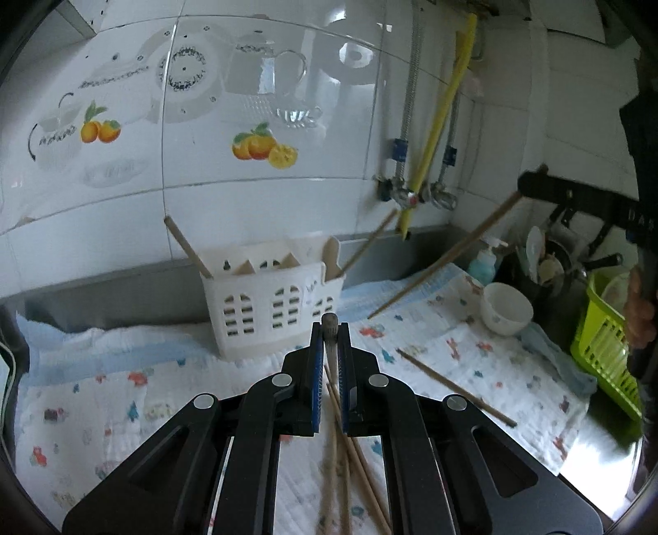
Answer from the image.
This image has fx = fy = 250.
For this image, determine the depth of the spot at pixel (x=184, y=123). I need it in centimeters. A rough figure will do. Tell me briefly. 25 centimeters, roughly.
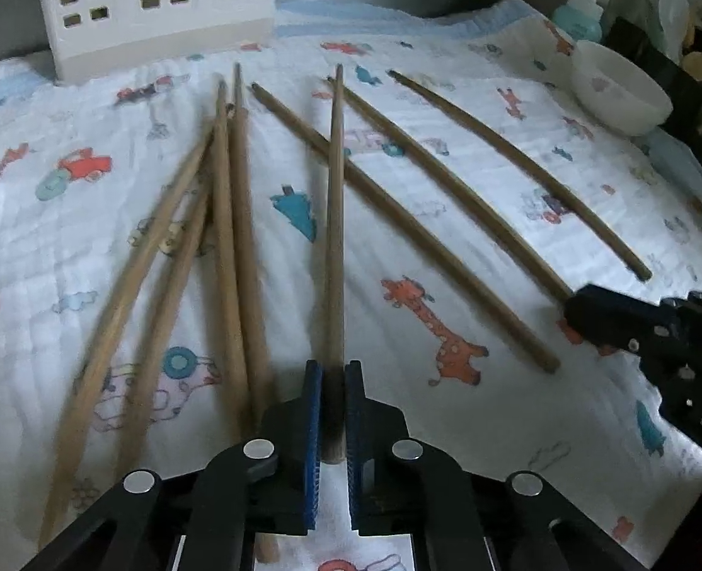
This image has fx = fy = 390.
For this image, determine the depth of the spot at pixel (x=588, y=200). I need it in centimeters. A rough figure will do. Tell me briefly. 22 centimeters, roughly.
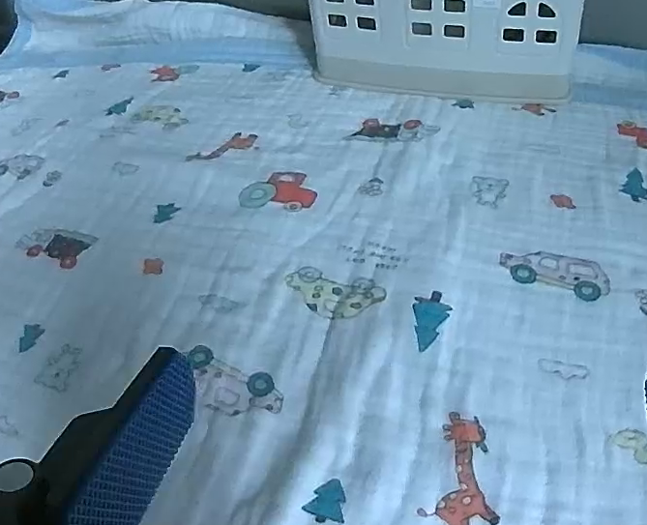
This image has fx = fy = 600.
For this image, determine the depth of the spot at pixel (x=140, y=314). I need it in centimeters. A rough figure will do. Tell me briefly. 29 centimeters, roughly.
